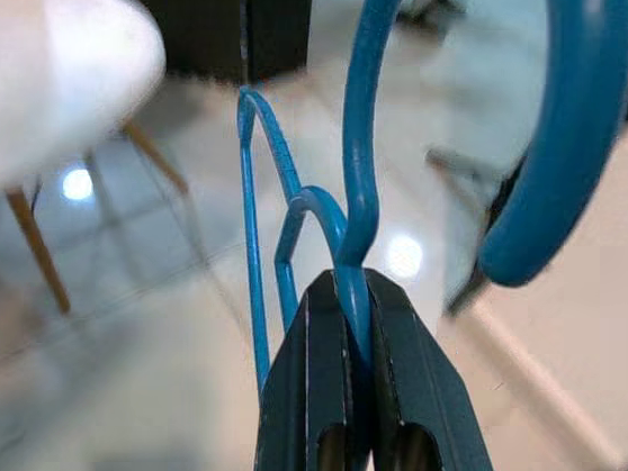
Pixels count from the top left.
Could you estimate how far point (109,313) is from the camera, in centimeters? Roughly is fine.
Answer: Approximately 88 cm
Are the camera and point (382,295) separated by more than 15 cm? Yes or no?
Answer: No
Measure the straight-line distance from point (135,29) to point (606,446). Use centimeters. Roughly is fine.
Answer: Approximately 106 cm
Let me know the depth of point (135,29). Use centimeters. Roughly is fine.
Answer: Approximately 72 cm
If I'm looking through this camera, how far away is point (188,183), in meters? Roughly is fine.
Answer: Approximately 1.07 m
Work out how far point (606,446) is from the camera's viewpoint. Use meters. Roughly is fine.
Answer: Approximately 0.80 m
